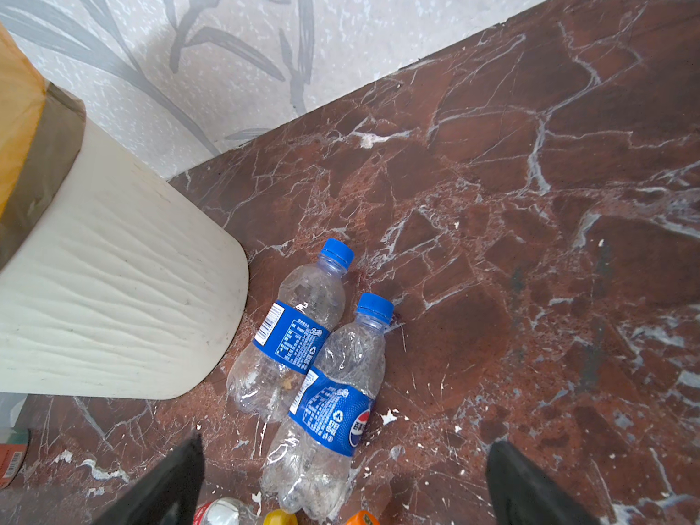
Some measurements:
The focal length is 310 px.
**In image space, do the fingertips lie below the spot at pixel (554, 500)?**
no

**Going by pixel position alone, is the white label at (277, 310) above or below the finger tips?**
above

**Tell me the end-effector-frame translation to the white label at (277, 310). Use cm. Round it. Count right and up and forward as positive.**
[-5, -6, 16]

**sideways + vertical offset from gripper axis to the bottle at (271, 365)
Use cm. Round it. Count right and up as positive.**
[-5, -8]

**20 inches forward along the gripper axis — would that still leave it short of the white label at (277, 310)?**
no

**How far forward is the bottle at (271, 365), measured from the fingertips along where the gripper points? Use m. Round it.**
0.13

